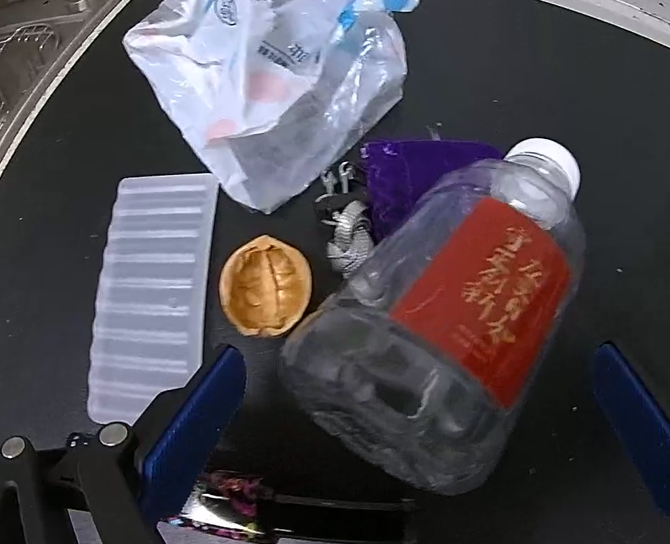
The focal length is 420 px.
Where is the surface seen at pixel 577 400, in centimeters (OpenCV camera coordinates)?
(9.2, 5.4, 13.9)

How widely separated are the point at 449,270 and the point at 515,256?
17 mm

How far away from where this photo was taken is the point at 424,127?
0.621 ft

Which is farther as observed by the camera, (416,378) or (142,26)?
(142,26)

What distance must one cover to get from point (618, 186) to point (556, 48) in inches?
4.29

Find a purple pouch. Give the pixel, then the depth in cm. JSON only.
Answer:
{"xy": [416, 171], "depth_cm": 16.1}

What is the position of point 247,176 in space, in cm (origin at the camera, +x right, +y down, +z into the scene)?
(-3.3, -3.5, 15.1)

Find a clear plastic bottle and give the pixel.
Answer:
(437,327)

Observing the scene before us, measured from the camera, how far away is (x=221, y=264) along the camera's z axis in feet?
0.553

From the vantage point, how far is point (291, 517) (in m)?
0.118

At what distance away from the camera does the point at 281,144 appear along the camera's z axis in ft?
0.502

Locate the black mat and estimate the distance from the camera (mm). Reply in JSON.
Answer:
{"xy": [620, 117], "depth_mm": 189}

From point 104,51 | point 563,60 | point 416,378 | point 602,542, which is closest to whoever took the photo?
point 416,378

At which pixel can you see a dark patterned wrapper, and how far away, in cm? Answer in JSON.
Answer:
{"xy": [281, 517], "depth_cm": 11.7}

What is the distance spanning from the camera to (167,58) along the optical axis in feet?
0.597

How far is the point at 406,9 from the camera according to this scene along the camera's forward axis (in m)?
0.149

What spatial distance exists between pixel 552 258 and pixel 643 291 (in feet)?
0.338

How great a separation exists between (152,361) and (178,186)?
0.075 m

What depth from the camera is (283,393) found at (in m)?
0.149

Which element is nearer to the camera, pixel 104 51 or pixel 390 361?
pixel 390 361

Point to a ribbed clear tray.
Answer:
(152, 293)

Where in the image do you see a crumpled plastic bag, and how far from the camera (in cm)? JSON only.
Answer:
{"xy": [281, 76], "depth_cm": 15.2}

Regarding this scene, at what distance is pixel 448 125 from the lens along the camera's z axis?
189 mm
